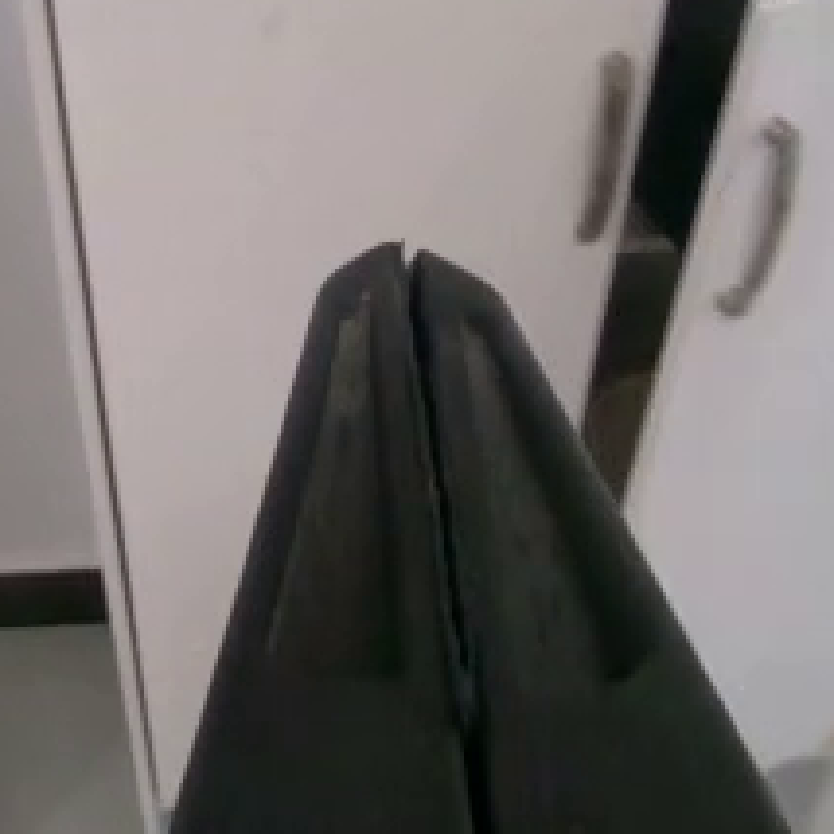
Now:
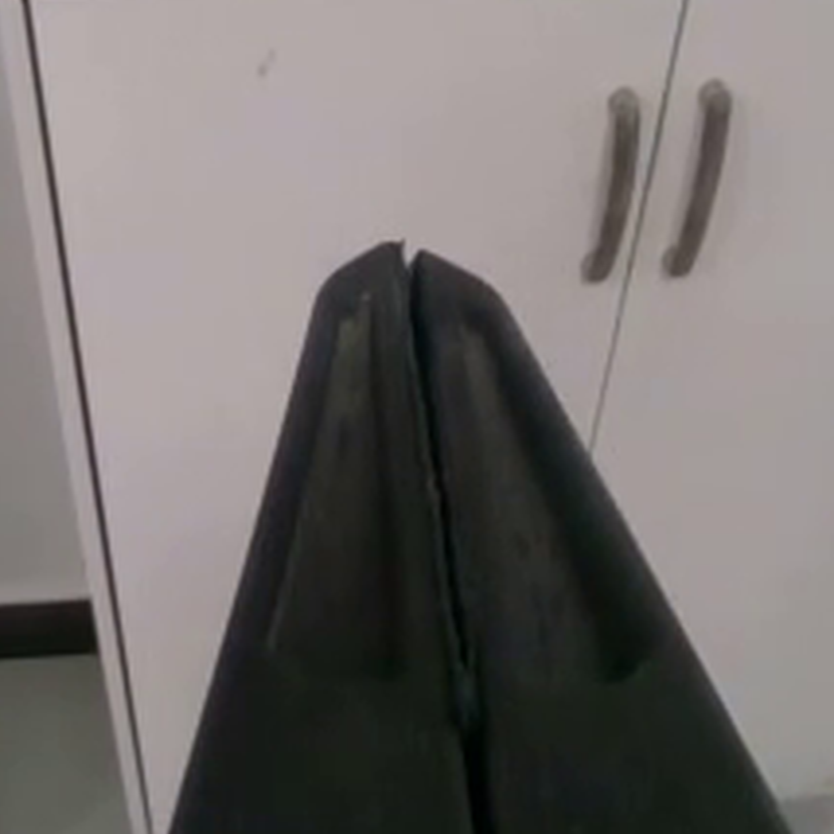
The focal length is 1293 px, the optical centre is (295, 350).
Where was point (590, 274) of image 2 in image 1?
[582, 234]
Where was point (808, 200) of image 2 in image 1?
[794, 164]
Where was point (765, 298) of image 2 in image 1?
[753, 260]
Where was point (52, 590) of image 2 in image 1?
[62, 559]
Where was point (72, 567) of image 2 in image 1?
[82, 536]
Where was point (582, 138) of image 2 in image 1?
[574, 100]
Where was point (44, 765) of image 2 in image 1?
[51, 730]
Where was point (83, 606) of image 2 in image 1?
[93, 575]
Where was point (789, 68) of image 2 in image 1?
[774, 34]
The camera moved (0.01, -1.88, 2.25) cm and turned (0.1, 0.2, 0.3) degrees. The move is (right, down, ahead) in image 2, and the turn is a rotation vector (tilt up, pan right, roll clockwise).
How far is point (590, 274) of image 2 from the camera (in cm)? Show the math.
Match in image 1: (582, 234)
Lens distortion: small
Corrected for the turn = (582, 234) rotated by (-0.1, -0.2, -0.3) degrees = (577, 235)
Shift in y = 235 - 274 = -39 px
Pixels from centre = 235 - 350 = -115 px
Depth = (focal length · move down - pixels from centre · move ahead) / shift = (1293 · (-1.88) - (-115) · 2.25) / (-39) = (-2430.84 - (-258.75)) / (-39) = -2172.09 / (-39) = 55.7 cm
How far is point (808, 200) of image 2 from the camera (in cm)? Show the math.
Match in image 1: (794, 164)
Lens distortion: small
Corrected for the turn = (794, 164) rotated by (-0.1, -0.2, -0.3) degrees = (788, 164)
Shift in y = 164 - 200 = -36 px
Pixels from centre = 164 - 350 = -186 px
Depth = (focal length · move down - pixels from centre · move ahead) / shift = (1293 · (-1.88) - (-186) · 2.25) / (-36) = (-2430.84 - (-418.5)) / (-36) = -2012.34 / (-36) = 55.9 cm
